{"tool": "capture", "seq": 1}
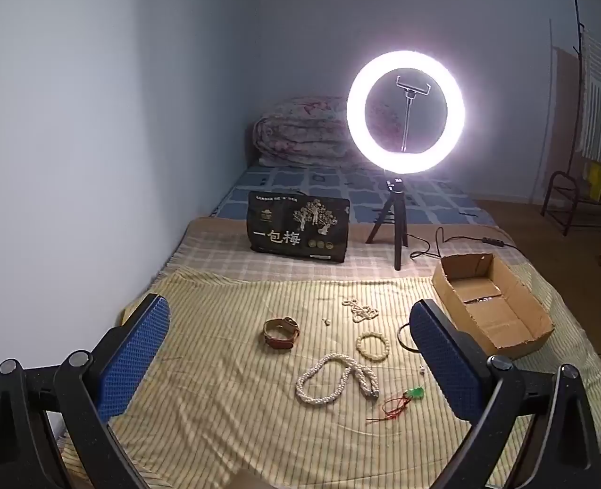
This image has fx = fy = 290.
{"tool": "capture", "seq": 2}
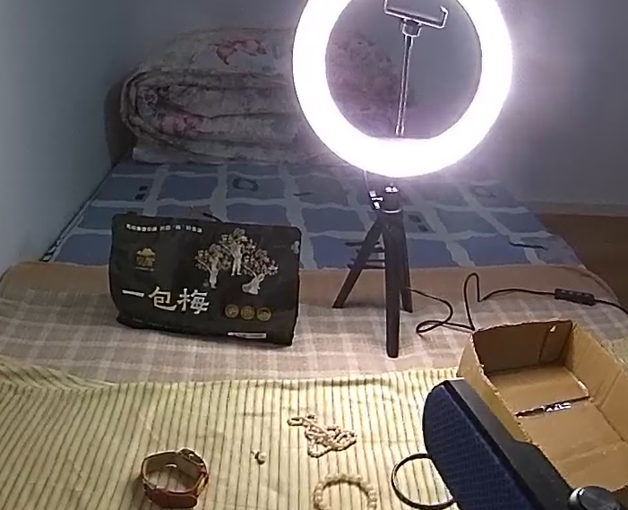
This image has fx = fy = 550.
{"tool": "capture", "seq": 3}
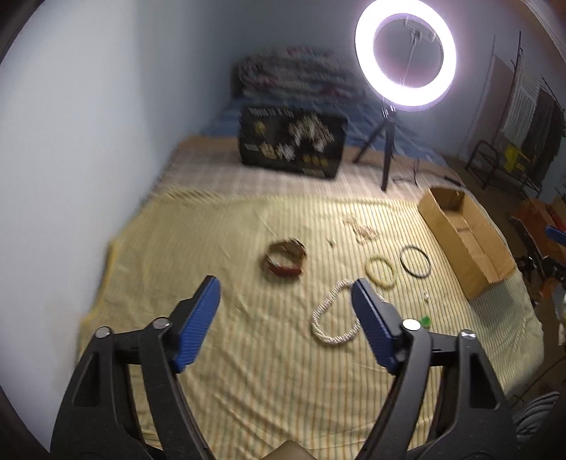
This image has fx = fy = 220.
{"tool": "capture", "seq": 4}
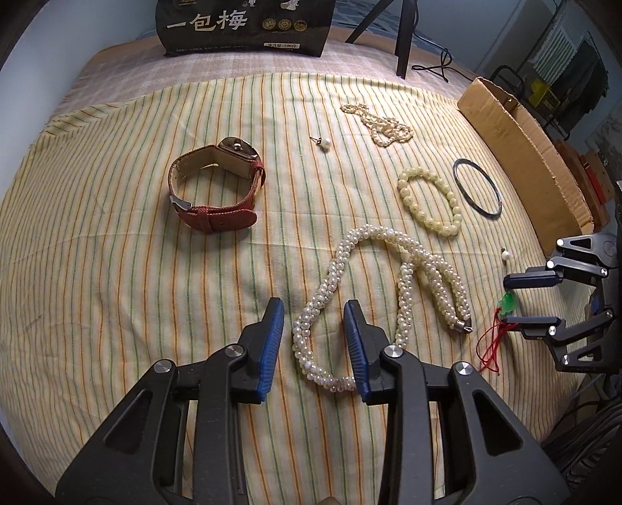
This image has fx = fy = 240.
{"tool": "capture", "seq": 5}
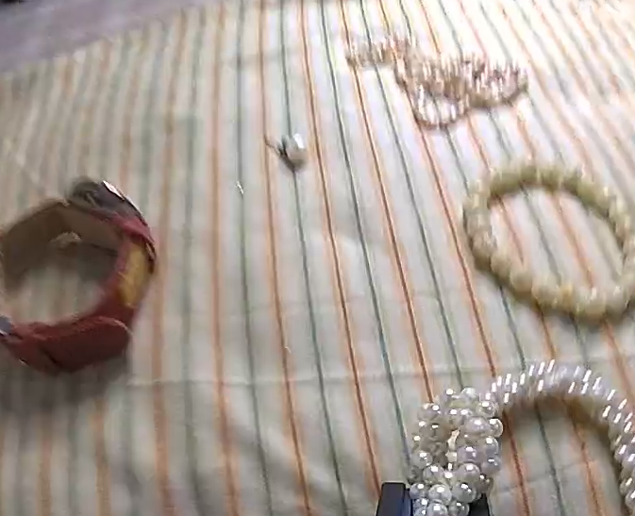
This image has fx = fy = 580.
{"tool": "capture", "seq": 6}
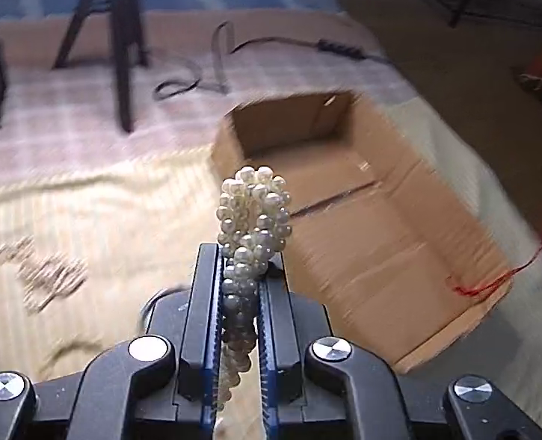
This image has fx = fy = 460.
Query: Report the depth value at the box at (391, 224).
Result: Roughly 447 mm.
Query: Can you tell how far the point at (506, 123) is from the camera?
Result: Roughly 1380 mm.
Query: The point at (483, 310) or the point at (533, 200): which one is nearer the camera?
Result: The point at (483, 310).
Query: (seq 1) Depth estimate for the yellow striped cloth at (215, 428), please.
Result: Roughly 323 mm.
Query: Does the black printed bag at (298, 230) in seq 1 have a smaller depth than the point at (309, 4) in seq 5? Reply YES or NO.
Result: NO.
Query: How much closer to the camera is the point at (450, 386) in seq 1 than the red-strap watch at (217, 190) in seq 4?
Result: 64 mm.
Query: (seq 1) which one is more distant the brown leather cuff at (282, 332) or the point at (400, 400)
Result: The brown leather cuff at (282, 332).
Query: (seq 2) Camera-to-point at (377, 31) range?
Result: Roughly 575 mm.
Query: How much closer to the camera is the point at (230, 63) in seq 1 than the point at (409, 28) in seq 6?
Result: 678 mm.
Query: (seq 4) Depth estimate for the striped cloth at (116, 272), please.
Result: Roughly 108 mm.
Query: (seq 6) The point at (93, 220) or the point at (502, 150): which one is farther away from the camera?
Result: The point at (502, 150).
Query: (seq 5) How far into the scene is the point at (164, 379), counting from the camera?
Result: Roughly 158 mm.
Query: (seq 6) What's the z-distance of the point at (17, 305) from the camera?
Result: Roughly 295 mm.
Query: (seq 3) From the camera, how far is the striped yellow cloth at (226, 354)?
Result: Roughly 220 mm.
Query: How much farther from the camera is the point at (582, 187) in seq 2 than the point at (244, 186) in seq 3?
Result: 1699 mm.
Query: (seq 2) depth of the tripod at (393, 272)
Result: Roughly 683 mm.
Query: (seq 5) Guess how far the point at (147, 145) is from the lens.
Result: Roughly 216 mm.
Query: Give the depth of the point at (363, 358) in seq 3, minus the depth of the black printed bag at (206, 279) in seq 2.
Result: -429 mm.
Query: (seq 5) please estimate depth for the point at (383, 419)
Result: Roughly 145 mm.
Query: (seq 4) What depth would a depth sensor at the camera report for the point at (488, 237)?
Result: Roughly 172 mm.
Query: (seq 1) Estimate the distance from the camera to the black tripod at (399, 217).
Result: Roughly 636 mm.
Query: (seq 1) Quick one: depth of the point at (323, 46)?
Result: Roughly 1439 mm.
